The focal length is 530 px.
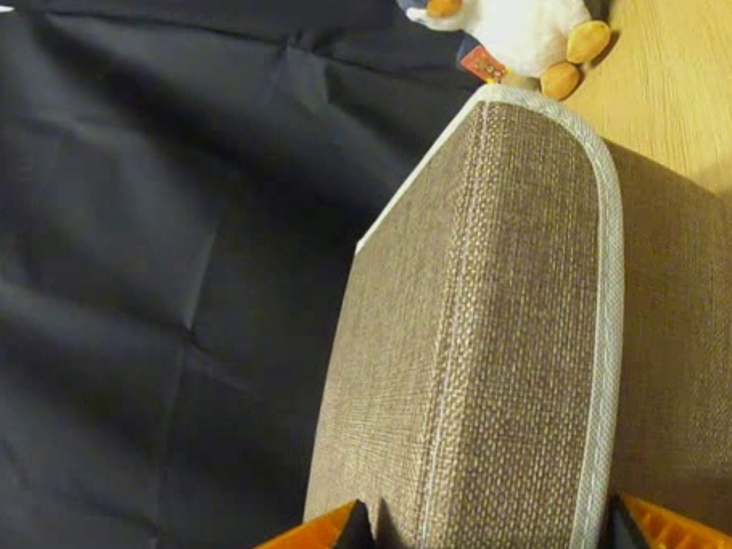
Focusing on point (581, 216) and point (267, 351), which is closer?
point (581, 216)

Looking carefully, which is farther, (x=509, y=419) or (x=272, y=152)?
(x=272, y=152)

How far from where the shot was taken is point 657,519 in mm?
110

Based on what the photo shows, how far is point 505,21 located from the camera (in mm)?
450

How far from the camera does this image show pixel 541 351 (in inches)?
5.30

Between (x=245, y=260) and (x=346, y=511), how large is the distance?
0.78 metres

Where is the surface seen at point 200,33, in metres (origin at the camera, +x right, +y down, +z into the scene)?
(-0.349, -0.530, 0.899)

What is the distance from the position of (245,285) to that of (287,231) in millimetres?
137

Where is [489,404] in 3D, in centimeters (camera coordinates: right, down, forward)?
(3.0, 3.8, 12.7)

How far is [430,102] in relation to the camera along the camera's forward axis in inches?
37.84

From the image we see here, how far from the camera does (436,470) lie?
12.2 cm

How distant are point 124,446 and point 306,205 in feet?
1.87

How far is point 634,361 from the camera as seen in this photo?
0.496 ft

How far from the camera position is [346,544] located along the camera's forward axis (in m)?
0.12

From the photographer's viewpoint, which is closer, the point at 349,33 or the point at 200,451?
the point at 200,451

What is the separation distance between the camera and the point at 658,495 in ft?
0.47

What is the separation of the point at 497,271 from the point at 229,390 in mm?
736

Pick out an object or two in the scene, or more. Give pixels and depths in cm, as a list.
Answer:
- small plush penguin (510,15): 44.2 cm
- storage box lid (470,369): 12.9 cm
